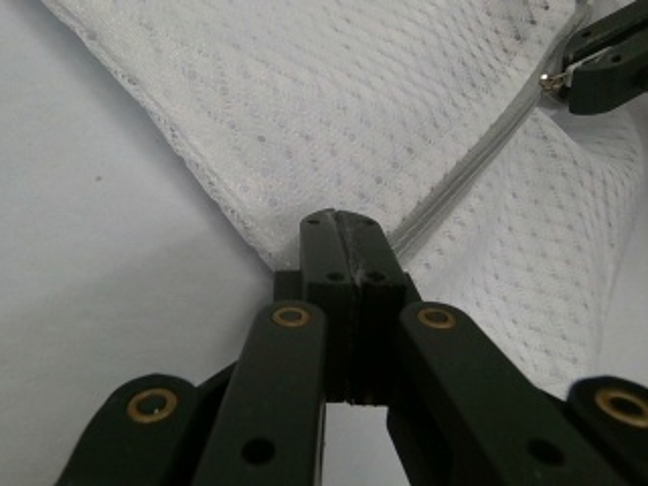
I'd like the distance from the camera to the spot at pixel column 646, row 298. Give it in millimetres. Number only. 206
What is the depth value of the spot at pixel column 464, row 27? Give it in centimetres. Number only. 16.9
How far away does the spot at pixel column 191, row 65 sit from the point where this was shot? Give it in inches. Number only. 4.2
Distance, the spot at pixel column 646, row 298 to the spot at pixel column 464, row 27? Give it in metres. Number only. 0.145
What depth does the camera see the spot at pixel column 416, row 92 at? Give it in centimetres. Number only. 14.6
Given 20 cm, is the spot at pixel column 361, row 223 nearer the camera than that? yep
